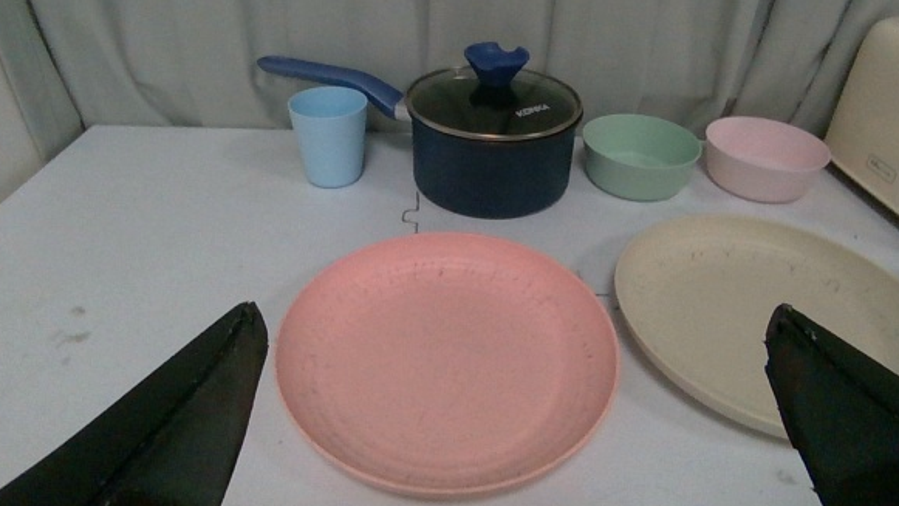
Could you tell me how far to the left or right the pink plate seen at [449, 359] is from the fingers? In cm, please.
Left 0.6cm
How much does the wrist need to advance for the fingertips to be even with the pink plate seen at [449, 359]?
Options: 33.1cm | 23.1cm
23.1cm
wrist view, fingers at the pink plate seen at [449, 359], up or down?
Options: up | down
down
